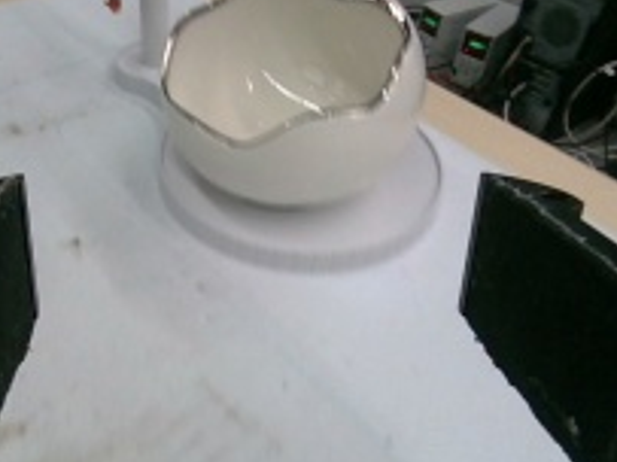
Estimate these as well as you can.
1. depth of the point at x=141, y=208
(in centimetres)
37.0 centimetres from the camera.
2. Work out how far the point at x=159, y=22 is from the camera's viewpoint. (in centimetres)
Maybe 44.3 centimetres.
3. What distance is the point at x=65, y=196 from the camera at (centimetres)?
About 37.0 centimetres.
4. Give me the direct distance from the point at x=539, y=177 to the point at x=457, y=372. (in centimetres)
Somewhere around 19.8 centimetres.
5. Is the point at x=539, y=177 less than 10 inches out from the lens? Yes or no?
no
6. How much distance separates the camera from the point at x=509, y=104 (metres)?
1.643 metres.
